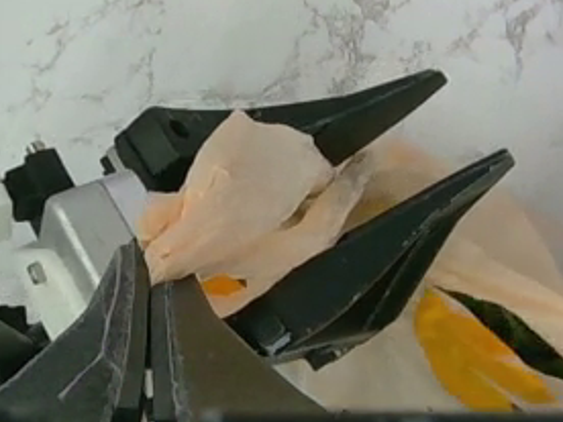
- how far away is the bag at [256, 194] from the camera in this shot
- Depth: 15.4 cm.
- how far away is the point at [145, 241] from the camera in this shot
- Depth: 13.8 cm.
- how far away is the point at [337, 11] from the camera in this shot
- Depth: 57.2 cm.
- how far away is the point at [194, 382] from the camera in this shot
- Depth: 8.5 cm.
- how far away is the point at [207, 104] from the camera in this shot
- Depth: 56.9 cm.
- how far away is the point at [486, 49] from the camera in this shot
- Depth: 55.7 cm.
